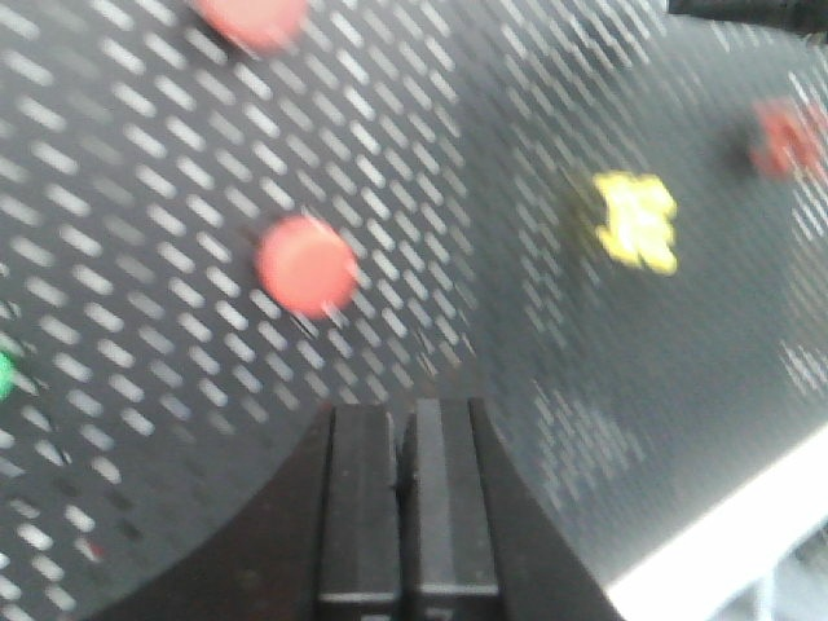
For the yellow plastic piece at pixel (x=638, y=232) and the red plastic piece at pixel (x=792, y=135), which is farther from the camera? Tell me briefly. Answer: The red plastic piece.
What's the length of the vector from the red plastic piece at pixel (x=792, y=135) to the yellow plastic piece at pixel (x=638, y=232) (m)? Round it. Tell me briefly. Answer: Straight line: 0.20 meters.
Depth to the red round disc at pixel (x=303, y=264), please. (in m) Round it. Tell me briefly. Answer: About 0.27 meters from the camera.
